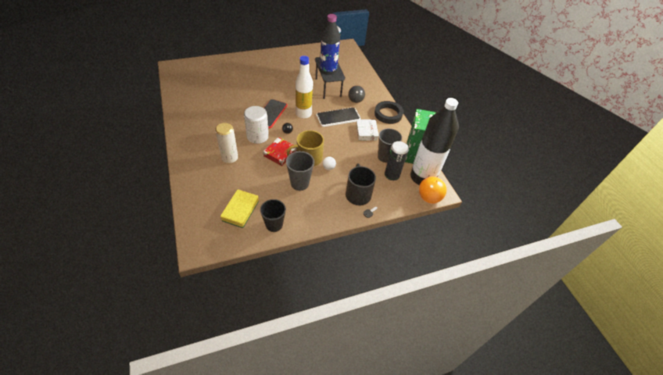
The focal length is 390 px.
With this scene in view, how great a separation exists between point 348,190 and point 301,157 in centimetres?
17.7

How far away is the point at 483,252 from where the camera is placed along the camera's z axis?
6.337ft

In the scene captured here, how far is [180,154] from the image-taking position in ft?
4.201

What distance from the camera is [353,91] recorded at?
4.806 feet

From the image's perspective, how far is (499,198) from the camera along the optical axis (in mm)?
2161

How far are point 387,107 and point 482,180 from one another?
3.358ft

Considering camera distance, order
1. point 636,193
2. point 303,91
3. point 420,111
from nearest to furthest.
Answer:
point 420,111 → point 303,91 → point 636,193

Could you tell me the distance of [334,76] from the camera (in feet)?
4.775

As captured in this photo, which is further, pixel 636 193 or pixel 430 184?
pixel 636 193

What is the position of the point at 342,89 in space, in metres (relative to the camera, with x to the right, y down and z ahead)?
(0.041, -0.380, 1.501)

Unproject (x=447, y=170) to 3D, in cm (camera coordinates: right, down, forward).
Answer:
(68.1, -9.9, 227.0)

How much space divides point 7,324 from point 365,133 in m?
1.622

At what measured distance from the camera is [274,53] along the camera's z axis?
1689mm

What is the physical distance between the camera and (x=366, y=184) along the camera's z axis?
1.231 metres

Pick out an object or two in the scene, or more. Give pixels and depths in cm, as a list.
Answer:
- box (367, 130): 137.7 cm
- phone (274, 111): 143.6 cm

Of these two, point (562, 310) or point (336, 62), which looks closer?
point (336, 62)

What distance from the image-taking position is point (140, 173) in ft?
6.890

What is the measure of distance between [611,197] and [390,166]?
3.201ft
